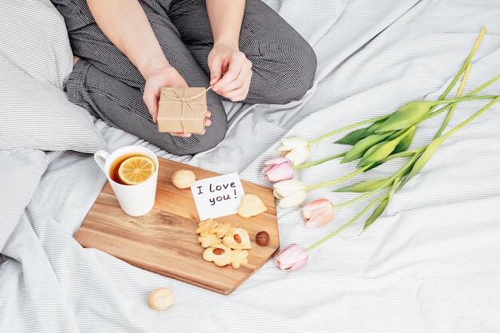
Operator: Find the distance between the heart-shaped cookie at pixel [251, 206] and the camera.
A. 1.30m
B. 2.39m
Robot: A. 1.30m
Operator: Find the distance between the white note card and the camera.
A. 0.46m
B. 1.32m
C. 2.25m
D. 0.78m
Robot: B. 1.32m
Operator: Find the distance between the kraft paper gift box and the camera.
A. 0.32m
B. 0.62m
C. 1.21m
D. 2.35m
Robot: C. 1.21m
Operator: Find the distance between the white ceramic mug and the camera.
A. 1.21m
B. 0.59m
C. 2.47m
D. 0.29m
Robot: A. 1.21m
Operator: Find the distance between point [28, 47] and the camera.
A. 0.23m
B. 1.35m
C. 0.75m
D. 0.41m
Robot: B. 1.35m
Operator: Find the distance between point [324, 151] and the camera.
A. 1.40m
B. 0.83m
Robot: A. 1.40m
